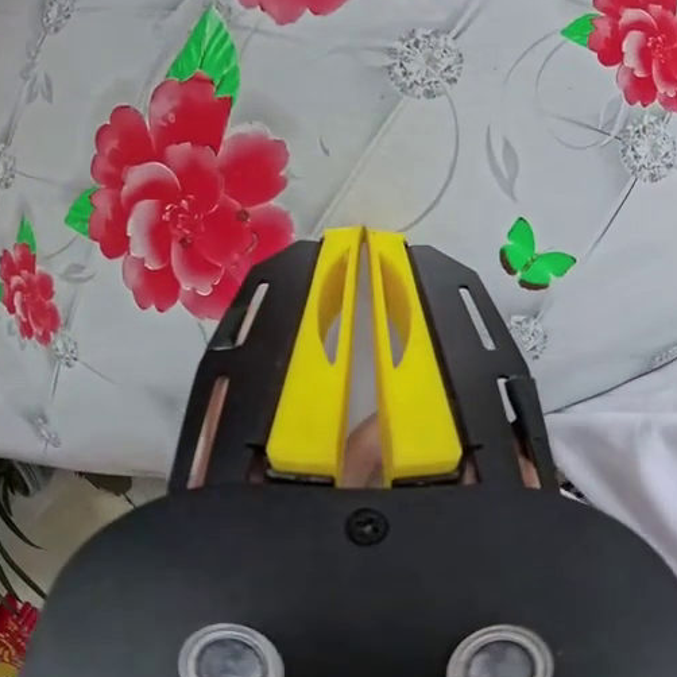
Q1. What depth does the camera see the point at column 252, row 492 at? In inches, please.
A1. 2.4 in

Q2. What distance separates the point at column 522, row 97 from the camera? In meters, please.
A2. 0.133 m

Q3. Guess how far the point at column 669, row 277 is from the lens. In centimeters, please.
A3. 15.6 cm

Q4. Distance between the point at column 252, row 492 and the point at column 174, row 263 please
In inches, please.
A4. 6.7 in

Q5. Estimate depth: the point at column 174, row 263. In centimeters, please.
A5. 19.9 cm

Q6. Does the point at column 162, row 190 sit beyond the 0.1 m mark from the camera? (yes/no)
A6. yes

